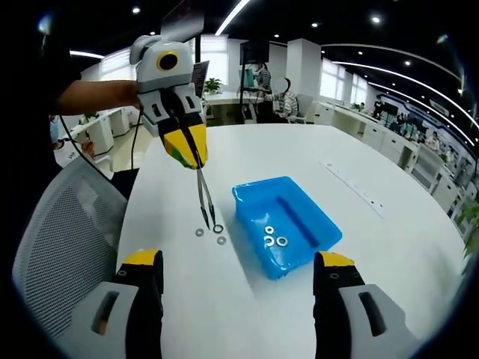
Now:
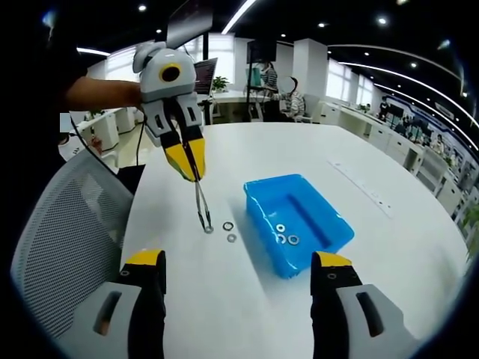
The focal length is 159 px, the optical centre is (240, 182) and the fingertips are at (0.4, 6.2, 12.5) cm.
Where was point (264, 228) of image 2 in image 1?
[253, 230]
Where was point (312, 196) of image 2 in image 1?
[300, 198]
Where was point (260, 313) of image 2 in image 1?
[250, 314]
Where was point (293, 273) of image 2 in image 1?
[281, 274]
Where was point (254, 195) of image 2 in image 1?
[243, 198]
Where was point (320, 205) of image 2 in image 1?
[309, 207]
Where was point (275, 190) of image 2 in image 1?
[264, 192]
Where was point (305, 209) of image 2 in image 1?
[294, 210]
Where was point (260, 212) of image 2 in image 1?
[249, 215]
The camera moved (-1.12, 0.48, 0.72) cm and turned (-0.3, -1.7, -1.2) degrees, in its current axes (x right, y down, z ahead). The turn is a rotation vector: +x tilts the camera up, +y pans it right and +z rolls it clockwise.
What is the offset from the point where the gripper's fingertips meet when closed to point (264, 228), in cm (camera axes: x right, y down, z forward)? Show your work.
In image 1: (253, 230)
Lens distortion: small
With the camera's turn undone = (253, 230) rotated by (0.3, 1.7, 1.2) degrees = (257, 230)
Disparity in x = 257 - 264 = -7 px, too small to triangulate
Estimated depth ~ 21.7 cm
Right of the camera ~ 3.4 cm
Down from the camera ~ 6.5 cm
Offset = (right, down, depth) - fingertips = (3.4, 6.5, 21.7) - (0.4, 6.2, 12.5) = (3.0, 0.3, 9.2) cm
Would the fingertips close on that exact spot? no
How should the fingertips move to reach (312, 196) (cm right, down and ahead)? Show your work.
In image 1: (300, 198)
Lens distortion: small
With the camera's turn undone = (300, 198) rotated by (0.3, 1.7, 1.2) degrees = (305, 199)
Disparity in x = 305 - 312 = -7 px, too small to triangulate
Estimated depth ~ 26.7 cm
Right of the camera ~ 13.1 cm
Down from the camera ~ 2.5 cm
Offset = (right, down, depth) - fingertips = (13.1, 2.5, 26.7) - (0.4, 6.2, 12.5) = (12.7, -3.7, 14.2) cm
Would the fingertips close on that exact spot? no
